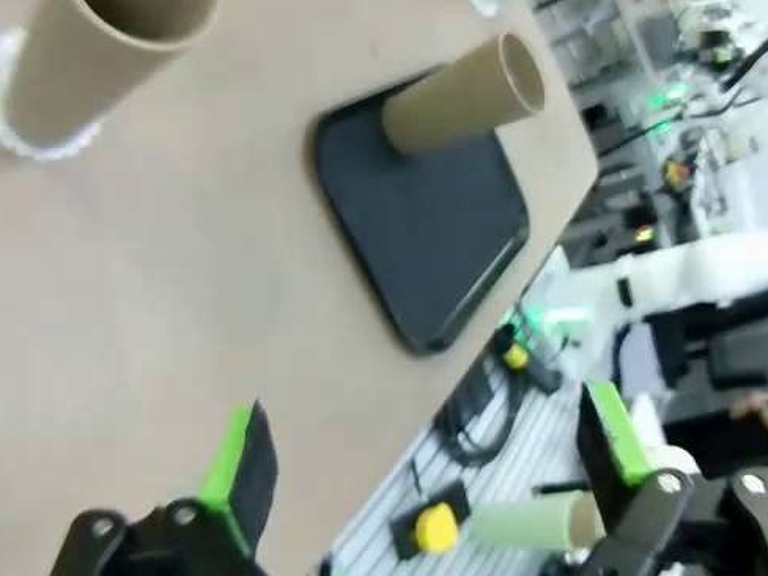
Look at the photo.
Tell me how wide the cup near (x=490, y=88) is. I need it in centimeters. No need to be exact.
roughly 7cm
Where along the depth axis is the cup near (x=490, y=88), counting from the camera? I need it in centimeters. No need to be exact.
I'd estimate 47cm.
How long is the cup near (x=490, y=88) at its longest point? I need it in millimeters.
Around 160mm, longest side.
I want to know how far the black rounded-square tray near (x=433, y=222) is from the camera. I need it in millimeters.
Looks like 590mm.
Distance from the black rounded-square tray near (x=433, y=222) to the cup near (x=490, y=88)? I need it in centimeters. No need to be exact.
Best guess: 17cm.
